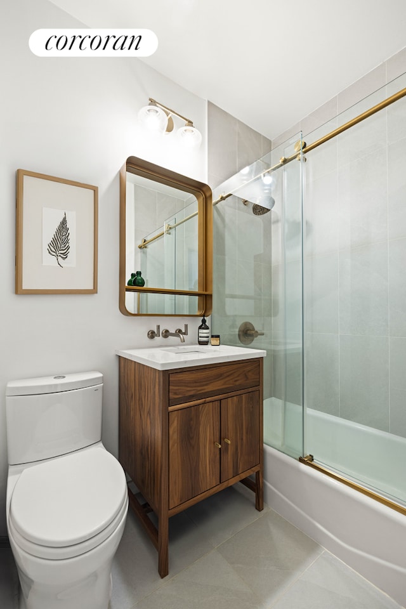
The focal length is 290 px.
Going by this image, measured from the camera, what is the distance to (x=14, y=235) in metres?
1.36

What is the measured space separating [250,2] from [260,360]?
1.85m

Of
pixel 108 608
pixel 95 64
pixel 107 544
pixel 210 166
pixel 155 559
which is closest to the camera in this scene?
pixel 107 544

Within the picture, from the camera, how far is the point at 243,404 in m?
1.48

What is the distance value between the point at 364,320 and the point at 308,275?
1.32ft

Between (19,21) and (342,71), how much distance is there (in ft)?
6.16

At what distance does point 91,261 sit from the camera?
1.55 metres

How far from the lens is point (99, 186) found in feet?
5.28

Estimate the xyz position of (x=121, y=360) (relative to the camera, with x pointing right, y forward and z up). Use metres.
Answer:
(-0.45, 1.60, -0.31)

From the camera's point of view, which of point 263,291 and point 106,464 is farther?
point 263,291

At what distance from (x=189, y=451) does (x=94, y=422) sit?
47 cm

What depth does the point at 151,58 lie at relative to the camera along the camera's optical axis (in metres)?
1.79

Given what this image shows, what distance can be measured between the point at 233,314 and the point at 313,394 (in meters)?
0.71

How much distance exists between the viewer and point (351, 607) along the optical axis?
3.39 ft

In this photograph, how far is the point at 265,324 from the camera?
1.79 meters

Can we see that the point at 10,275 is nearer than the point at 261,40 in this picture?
Yes

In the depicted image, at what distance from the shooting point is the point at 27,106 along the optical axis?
55.2 inches

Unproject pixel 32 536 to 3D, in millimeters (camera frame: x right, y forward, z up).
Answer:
(-463, 788, -628)

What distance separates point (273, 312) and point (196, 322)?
0.55m

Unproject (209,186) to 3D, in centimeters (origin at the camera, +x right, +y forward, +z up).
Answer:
(4, 202, 82)

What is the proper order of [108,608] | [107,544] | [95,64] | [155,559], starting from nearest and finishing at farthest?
[107,544] < [108,608] < [155,559] < [95,64]

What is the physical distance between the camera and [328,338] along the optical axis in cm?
170

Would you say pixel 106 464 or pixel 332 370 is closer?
pixel 106 464
